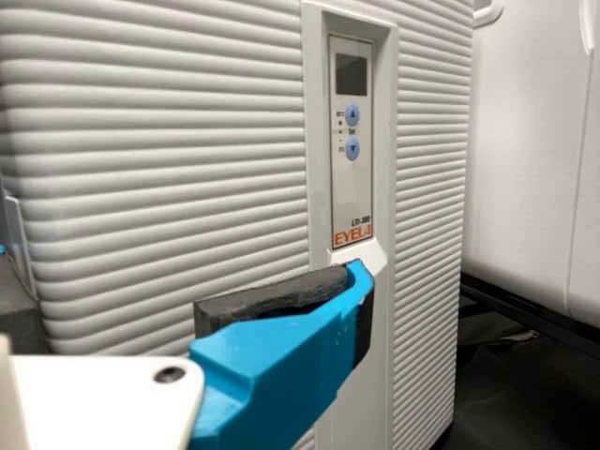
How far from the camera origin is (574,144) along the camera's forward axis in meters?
0.310

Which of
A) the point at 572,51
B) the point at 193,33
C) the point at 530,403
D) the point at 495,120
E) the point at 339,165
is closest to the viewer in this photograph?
the point at 193,33

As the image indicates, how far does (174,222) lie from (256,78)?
0.241 feet

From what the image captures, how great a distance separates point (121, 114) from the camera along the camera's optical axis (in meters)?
0.152

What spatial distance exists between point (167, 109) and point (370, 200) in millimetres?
138

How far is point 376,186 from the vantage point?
0.846 ft

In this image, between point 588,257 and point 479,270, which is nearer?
point 588,257

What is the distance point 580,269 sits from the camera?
0.313 meters

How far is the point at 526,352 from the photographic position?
1.645ft

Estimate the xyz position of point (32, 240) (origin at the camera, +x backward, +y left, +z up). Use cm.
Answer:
(-14.6, 9.1, -0.6)

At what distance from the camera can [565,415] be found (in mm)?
413

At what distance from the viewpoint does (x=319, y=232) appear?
228 mm

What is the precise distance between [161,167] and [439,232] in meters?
0.225

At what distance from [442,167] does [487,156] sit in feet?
0.279

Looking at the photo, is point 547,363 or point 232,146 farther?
point 547,363

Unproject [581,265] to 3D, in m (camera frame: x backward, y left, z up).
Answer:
(-0.312, -0.210, -0.032)

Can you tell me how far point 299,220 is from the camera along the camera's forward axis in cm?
21.7

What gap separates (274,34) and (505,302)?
317 millimetres

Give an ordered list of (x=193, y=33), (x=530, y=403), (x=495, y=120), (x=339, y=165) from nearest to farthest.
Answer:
1. (x=193, y=33)
2. (x=339, y=165)
3. (x=495, y=120)
4. (x=530, y=403)

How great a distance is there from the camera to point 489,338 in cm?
52.3

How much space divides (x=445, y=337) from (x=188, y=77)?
293mm

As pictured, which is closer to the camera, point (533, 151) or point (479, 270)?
point (533, 151)

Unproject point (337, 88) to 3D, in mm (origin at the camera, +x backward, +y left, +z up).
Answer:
(-226, -21, 71)
